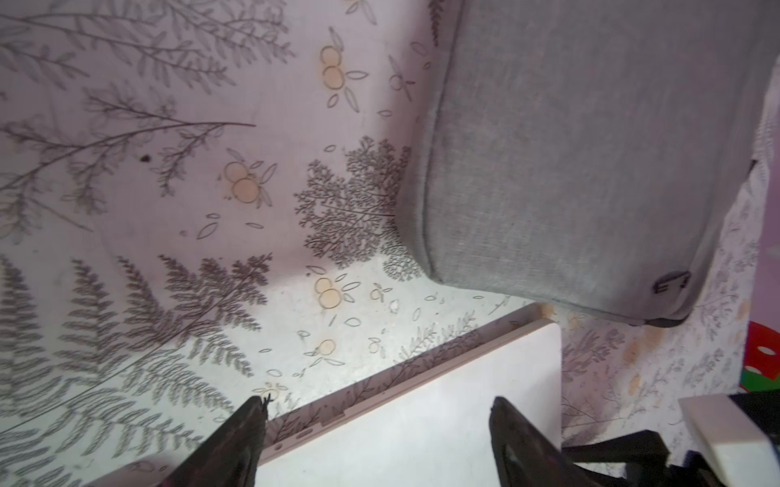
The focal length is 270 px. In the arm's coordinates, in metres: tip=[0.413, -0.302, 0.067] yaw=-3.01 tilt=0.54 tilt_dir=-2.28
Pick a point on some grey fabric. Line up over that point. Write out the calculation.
Grey fabric: at (578, 171)
Where the gripper would land: (344, 340)
Gap right in the image ≈ 0.116 m
Gap up in the image ≈ 0.081 m
Image right, in the arm's axes = (cos(yaw), sin(yaw)) = (cos(-3.01), sin(-3.01)) = (-0.991, -0.131)
Image up, in the arm's axes = (-sin(yaw), cos(yaw)) = (0.131, -0.991)
Move = gap right * image right + gap up * image up = 0.116 * (-0.991, -0.131) + 0.081 * (0.131, -0.991) = (-0.104, -0.095) m
New position = tip + move = (0.413, -0.302) + (-0.104, -0.095) = (0.309, -0.397) m
Length of the move = sqrt((-0.104)^2 + (-0.095)^2) = 0.141 m
Lined up already (within 0.02 m)? 0.141 >= 0.02, so no
